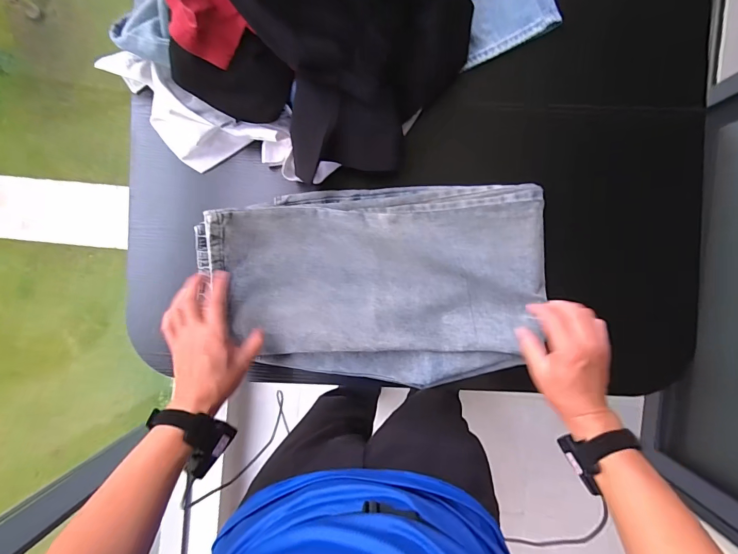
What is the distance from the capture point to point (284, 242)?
0.601 meters

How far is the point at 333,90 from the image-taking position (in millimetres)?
510

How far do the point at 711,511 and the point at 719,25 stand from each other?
150.3cm

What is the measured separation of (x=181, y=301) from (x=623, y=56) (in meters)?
0.800

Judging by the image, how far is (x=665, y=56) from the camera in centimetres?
63.2

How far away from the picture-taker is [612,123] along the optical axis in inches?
27.72

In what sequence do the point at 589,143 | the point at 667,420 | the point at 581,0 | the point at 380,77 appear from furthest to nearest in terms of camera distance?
the point at 667,420 → the point at 589,143 → the point at 581,0 → the point at 380,77

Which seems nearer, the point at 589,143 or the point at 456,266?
the point at 456,266

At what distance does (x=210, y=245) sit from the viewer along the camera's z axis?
563 mm

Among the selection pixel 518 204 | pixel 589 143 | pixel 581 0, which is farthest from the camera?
pixel 589 143

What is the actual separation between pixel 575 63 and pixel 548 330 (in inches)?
20.42

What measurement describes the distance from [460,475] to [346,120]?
1.685 ft

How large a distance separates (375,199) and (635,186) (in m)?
0.470

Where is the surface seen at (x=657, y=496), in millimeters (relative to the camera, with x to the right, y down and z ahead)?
(285, 216, 391)

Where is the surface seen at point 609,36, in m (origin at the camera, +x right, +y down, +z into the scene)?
(0.404, -0.404, 0.667)

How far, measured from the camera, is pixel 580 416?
458 mm

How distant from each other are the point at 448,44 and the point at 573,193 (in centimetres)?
40.6

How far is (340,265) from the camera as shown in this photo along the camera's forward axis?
61.5 centimetres

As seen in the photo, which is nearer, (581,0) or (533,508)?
(581,0)

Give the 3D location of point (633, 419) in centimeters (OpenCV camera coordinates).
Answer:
(93.4, 50.1, 140.0)

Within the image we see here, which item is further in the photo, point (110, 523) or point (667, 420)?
point (667, 420)

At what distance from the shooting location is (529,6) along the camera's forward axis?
616 millimetres

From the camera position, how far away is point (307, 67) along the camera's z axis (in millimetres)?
482
